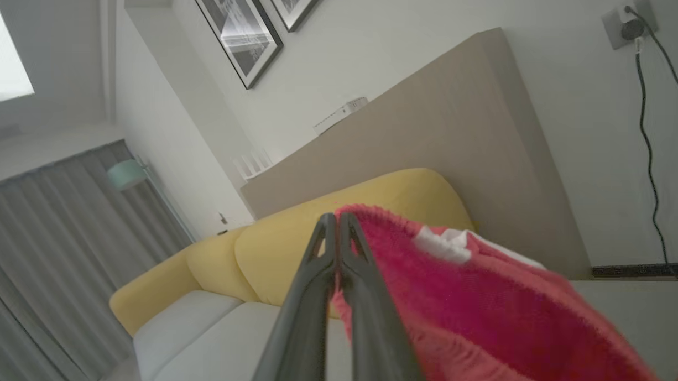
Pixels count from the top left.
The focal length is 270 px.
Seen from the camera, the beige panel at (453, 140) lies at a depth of 72.8 centimeters.
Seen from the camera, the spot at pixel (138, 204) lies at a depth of 297.2 centimeters.
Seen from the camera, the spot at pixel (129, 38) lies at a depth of 177.7 centimeters.
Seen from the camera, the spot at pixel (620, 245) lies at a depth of 77.4 centimeters.
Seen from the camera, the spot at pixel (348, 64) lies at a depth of 112.7 centimeters.
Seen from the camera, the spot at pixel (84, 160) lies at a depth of 276.0 centimeters.
